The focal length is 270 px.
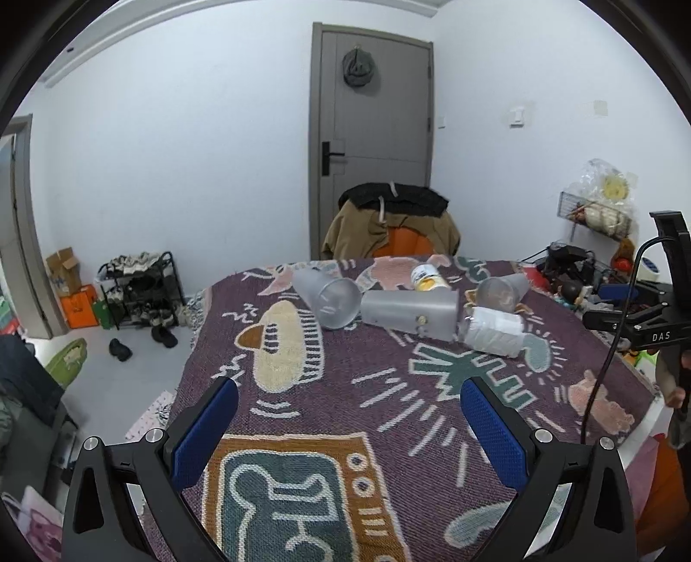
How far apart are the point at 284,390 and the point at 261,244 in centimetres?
160.5

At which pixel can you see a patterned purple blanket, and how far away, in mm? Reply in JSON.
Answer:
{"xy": [346, 388], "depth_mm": 324}

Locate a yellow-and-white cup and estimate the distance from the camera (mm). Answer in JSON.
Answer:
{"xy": [428, 277], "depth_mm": 484}

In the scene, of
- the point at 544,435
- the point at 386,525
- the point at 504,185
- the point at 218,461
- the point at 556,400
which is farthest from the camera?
the point at 504,185

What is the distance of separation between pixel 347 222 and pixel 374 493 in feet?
3.414

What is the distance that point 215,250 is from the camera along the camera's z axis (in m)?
1.677

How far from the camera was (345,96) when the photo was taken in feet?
4.460

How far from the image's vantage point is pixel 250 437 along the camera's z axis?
0.252m

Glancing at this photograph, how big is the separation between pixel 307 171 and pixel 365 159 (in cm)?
40.0

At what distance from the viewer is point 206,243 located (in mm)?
1638

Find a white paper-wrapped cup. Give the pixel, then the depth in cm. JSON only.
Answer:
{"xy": [496, 330], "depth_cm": 35.1}

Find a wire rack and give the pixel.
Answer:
(597, 217)

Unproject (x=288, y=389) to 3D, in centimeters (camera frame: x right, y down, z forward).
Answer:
(-7.5, 11.2, 31.8)

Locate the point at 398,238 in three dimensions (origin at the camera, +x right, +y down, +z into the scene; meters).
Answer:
(0.234, -0.284, 1.196)

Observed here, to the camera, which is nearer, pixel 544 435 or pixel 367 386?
pixel 544 435

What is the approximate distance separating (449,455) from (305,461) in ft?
0.498

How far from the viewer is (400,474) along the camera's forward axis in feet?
0.718

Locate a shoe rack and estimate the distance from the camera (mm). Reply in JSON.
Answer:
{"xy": [137, 290], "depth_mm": 1436}

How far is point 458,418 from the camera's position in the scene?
280 millimetres

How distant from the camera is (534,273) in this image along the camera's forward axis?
693mm

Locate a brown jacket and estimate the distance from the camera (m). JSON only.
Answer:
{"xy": [388, 229], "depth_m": 1.178}

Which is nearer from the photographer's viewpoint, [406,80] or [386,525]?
[386,525]

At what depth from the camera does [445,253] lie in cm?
113.0
